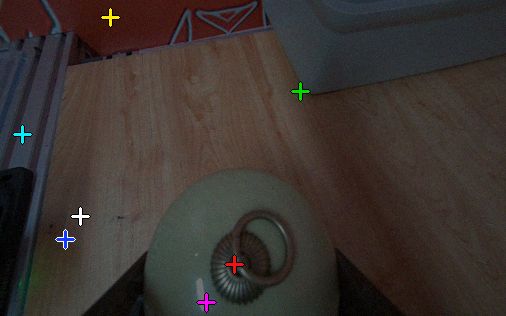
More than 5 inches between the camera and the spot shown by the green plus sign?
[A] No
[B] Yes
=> B
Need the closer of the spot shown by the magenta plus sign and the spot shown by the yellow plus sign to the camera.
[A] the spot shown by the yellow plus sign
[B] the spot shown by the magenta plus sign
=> B
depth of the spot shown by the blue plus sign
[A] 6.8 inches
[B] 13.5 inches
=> A
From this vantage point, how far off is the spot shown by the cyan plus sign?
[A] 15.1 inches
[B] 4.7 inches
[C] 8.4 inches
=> C
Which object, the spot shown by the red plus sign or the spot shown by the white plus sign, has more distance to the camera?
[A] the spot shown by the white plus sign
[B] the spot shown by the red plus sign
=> A
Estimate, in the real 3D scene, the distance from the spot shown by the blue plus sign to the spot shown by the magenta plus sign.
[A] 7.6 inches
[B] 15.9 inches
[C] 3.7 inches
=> A
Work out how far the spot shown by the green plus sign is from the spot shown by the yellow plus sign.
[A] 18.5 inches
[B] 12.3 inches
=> B
